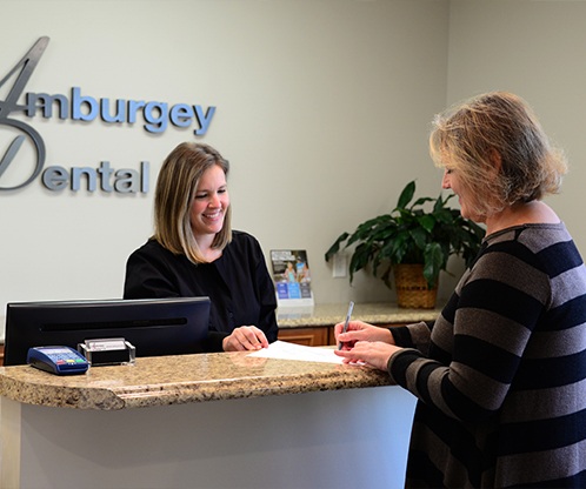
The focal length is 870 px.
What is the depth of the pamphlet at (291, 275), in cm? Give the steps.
Edge pixels: (287, 249), (296, 306)
Actual size ≈ 30.2 cm
Apparent size = sqrt((296 - 287)^2 + (306 - 249)^2) = 58 px
Depth = focal length * actual size / apparent size = 870 * 30.2 / 58 = 453.0 cm
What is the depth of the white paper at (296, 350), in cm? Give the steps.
Edge pixels: (249, 353), (342, 362)
Actual size ≈ 21.4 cm
Apparent size = sqrt((342 - 249)^2 + (362 - 353)^2) = 93 px
Depth = focal length * actual size / apparent size = 870 * 21.4 / 93 = 200.2 cm
